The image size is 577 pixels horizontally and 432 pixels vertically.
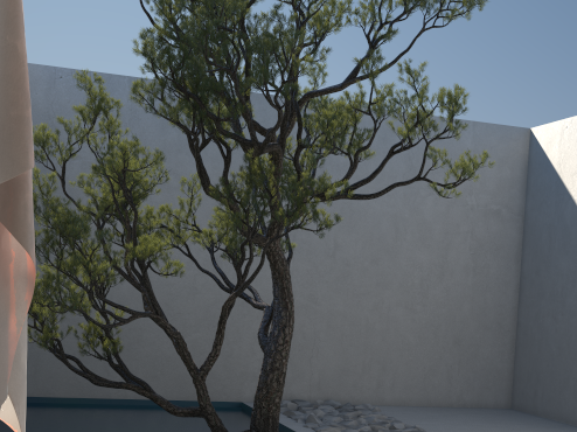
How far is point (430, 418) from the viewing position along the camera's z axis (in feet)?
28.5

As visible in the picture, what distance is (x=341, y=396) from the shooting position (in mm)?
9459

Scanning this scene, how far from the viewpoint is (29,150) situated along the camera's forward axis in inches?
89.6

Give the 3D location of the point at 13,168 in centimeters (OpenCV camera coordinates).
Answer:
(-57, -9, 226)

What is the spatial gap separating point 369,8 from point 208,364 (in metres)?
2.26

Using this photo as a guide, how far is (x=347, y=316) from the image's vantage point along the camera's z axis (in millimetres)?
9509

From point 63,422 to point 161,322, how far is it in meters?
2.25

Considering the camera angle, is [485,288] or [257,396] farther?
[485,288]

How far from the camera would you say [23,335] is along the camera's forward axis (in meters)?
2.65

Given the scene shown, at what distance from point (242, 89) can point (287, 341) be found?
1.60 metres

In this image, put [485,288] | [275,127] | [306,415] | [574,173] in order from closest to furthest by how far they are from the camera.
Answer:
[275,127], [306,415], [574,173], [485,288]

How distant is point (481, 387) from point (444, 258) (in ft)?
4.30

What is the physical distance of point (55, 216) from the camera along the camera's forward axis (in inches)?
199

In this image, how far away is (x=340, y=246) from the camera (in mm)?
9531

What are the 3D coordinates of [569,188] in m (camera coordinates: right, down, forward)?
(2.53, -0.26, 9.24)

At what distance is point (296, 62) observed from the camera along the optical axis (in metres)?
5.19

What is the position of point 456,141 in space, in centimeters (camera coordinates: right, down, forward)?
(160, -70, 988)

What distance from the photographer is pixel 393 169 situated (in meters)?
9.70

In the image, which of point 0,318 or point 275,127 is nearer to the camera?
point 0,318

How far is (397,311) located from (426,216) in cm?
94

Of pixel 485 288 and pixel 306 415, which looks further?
pixel 485 288

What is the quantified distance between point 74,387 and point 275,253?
10.7 ft

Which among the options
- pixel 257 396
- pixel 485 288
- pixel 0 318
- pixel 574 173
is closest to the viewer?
pixel 0 318
